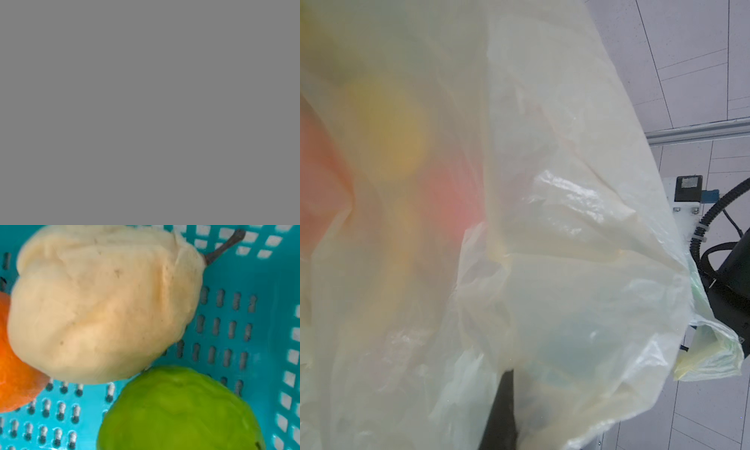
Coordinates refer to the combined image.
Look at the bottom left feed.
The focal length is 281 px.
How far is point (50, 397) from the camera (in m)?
0.165
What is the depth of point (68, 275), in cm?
9.9
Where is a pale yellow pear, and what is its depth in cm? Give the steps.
Location: (98, 305)
Opposite edges: (11, 292), (194, 315)
Size in the image = √((194 − 11)² + (315 − 292)²) = 184 px
Physical size ≈ 7.0 cm
Depth = focal length × physical size / size in the image = 281 × 7.0 / 184 = 10.7 cm
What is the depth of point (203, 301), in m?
0.161
